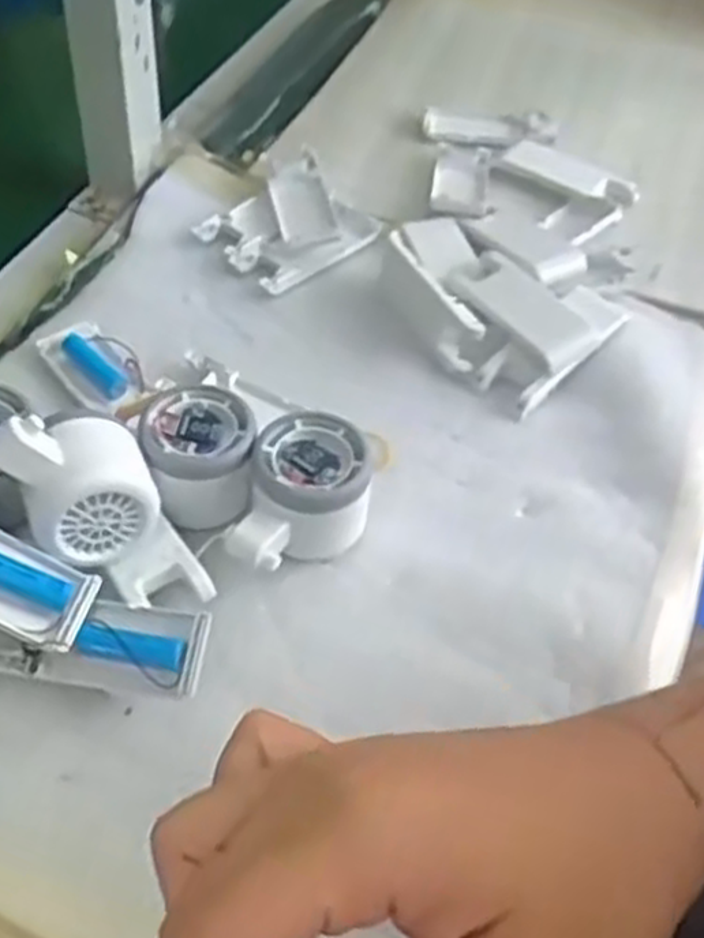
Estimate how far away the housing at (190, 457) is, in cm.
50.4
